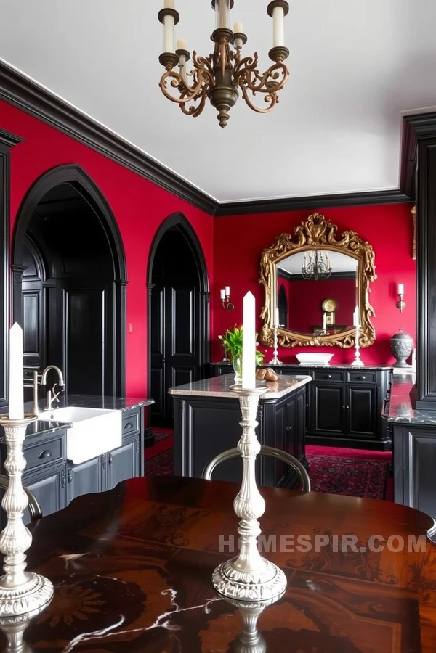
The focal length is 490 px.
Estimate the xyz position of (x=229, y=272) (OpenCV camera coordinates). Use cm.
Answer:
(16, -75, 684)

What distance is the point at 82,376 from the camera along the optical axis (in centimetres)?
489

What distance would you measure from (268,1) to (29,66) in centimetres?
155

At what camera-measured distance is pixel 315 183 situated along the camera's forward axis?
225 inches

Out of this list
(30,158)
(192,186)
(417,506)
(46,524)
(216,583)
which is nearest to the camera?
(216,583)

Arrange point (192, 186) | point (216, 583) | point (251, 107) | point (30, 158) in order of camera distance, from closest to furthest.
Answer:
point (216, 583) → point (251, 107) → point (30, 158) → point (192, 186)

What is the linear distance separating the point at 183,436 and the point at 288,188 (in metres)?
3.47

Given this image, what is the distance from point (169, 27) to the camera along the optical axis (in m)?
1.71

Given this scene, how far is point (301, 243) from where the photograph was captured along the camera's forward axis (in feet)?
21.0

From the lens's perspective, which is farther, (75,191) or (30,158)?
(75,191)

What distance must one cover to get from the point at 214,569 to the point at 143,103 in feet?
11.0

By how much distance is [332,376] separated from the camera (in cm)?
580

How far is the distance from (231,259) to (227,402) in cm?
351

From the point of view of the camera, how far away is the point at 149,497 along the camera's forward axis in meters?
1.61

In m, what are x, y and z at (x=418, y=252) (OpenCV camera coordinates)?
(1.34, -0.49, 3.30)

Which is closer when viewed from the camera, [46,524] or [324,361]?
[46,524]

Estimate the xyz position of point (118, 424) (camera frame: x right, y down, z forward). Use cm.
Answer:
(-64, 63, 319)

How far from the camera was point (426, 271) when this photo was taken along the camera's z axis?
327 cm

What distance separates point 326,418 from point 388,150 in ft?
9.86

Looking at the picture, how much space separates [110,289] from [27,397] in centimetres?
129

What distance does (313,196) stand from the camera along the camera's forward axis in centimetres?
623

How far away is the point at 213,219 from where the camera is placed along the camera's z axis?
6.87m
